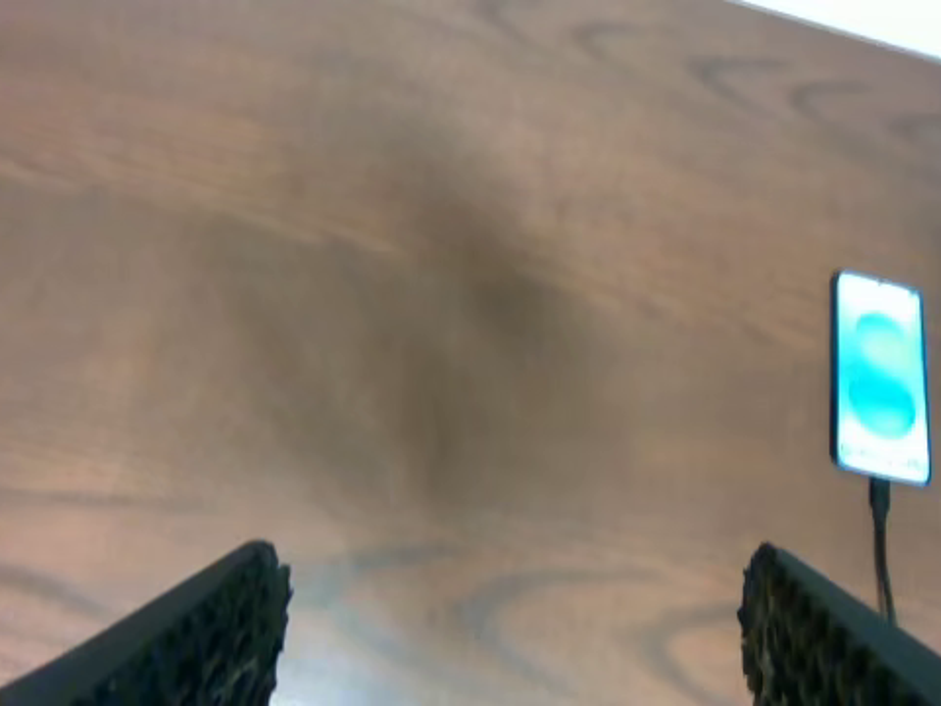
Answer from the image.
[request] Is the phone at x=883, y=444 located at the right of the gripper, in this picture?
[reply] Yep.
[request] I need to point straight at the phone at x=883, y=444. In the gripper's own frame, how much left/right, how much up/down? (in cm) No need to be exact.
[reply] right 26, down 19
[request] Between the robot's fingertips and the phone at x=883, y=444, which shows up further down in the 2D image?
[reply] The robot's fingertips.
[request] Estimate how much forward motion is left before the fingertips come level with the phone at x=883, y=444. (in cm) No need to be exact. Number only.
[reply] 31
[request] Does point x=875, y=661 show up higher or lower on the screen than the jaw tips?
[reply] Lower.
